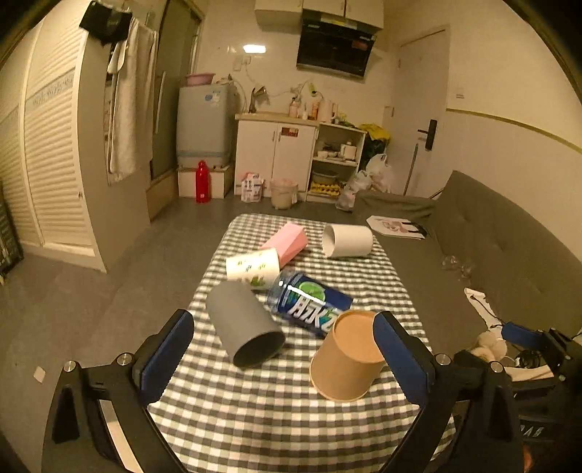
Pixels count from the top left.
At which pixel can you see the table, and how far away, in centimeters?
Answer:
[255, 418], 19.1 centimeters
Please report the distance between the lens and the grey cup at [246, 331].
Answer:
approx. 22.3 centimeters
Could you figure out which of the bottle at [309, 304] and the point at [298, 439] is farther away?
Answer:
the bottle at [309, 304]
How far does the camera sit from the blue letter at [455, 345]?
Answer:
I can't see the blue letter here.
